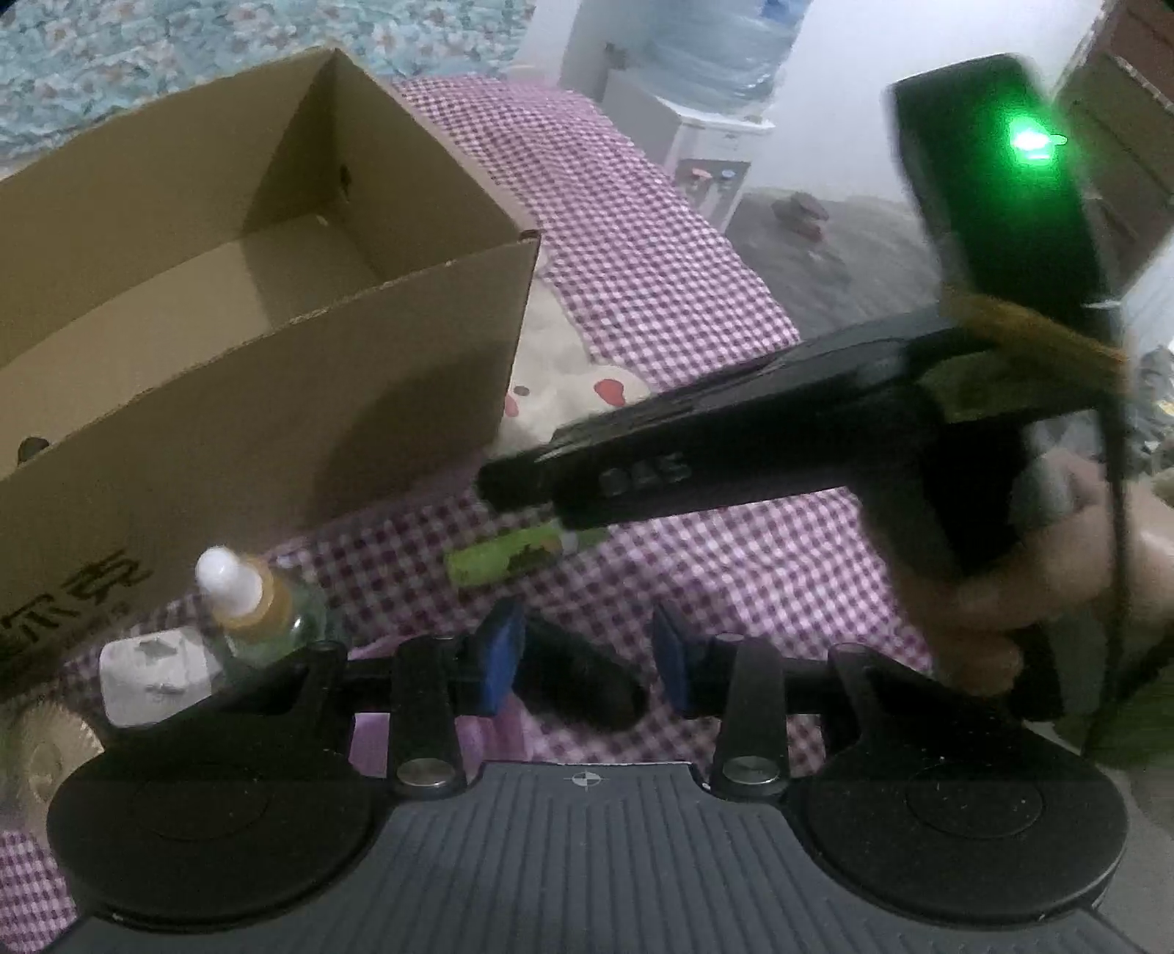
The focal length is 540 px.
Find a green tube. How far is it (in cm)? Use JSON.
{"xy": [507, 560], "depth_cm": 17.5}
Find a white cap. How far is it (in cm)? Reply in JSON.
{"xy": [243, 599], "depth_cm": 9.0}
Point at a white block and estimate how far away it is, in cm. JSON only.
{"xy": [155, 676], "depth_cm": 9.9}
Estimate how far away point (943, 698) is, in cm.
6.8
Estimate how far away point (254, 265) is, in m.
0.236
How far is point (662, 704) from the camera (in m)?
0.168
